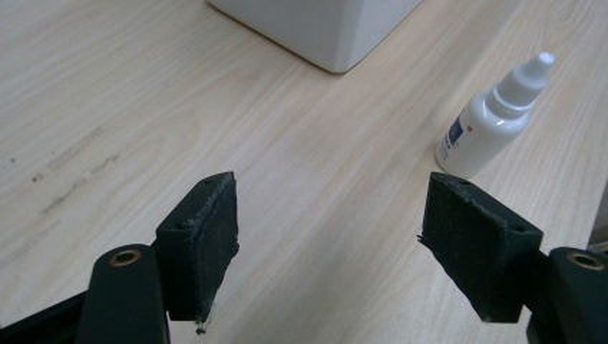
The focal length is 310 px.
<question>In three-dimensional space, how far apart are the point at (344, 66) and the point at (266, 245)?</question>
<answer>They're about 13.9 cm apart.</answer>
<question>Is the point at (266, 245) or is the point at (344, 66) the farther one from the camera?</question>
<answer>The point at (344, 66).</answer>
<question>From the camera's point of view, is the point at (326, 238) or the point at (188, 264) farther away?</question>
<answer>Farther: the point at (326, 238)</answer>
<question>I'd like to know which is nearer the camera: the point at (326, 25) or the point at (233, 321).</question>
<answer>Closer: the point at (233, 321)</answer>
